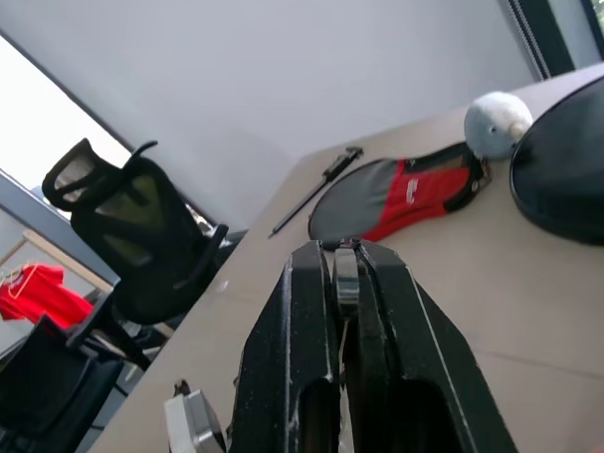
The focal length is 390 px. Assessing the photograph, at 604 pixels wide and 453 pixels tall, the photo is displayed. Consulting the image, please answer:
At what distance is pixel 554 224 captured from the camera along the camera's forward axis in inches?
12.88

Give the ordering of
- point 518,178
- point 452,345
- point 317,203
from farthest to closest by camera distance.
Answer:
point 317,203, point 518,178, point 452,345

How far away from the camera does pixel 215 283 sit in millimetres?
763

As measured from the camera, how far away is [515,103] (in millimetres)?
420

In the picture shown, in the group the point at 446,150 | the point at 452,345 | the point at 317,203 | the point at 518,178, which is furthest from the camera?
the point at 317,203

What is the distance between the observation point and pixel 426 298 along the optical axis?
7.0cm

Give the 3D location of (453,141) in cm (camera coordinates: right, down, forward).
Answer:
(20.5, -11.4, 53.2)

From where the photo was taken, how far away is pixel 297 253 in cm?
8.5

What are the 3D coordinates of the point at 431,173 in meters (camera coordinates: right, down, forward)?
(0.158, -0.064, 0.481)

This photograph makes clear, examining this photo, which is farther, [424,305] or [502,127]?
[502,127]

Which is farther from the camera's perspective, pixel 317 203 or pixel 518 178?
pixel 317 203

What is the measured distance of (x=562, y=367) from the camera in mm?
269

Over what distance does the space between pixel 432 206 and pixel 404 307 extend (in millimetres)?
407

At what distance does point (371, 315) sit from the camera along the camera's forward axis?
67 millimetres

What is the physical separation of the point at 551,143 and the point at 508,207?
0.234 feet

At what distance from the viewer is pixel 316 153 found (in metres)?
0.853

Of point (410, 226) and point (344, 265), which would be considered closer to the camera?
point (344, 265)

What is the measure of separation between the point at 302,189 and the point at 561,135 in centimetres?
47.5

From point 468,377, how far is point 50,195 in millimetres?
1309

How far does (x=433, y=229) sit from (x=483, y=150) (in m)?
0.103

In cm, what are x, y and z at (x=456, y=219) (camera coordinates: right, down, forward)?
(17.0, -0.8, 43.4)

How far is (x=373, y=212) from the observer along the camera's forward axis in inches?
20.31

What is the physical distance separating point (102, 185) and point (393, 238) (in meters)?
0.941
